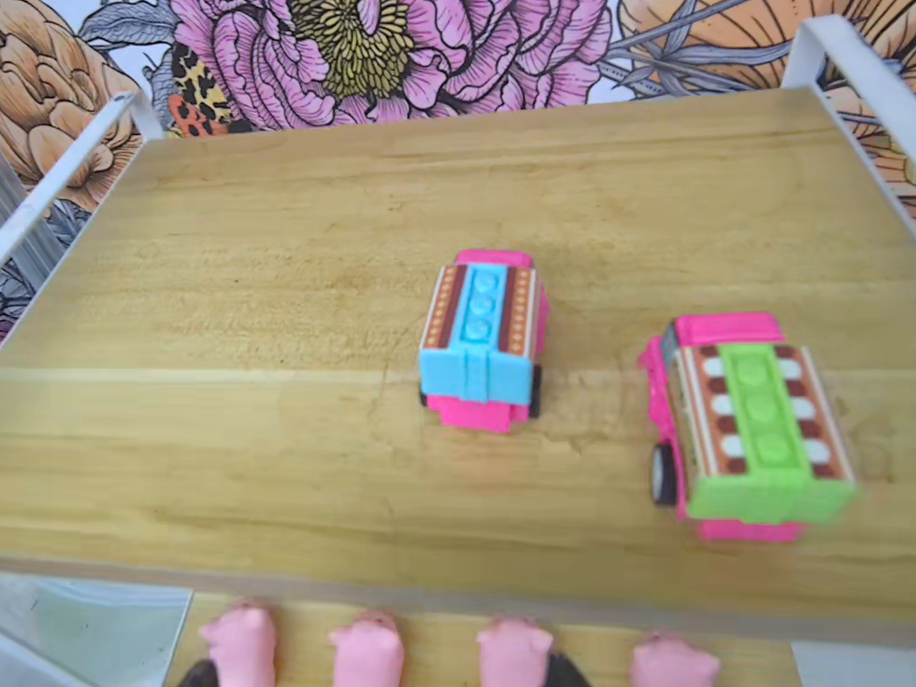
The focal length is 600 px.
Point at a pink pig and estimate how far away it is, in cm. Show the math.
Location: (369, 642)
Edges: (334, 674), (402, 669)
Apparent size = √((402 − 334)² + (674 − 669)²) = 68 px
Real size ≈ 3.0 cm
Depth = focal length × real size ÷ apparent size = 600 × 3.0 ÷ 68 = 26.5 cm
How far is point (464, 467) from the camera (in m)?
0.150
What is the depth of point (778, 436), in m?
0.106
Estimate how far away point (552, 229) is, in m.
0.203
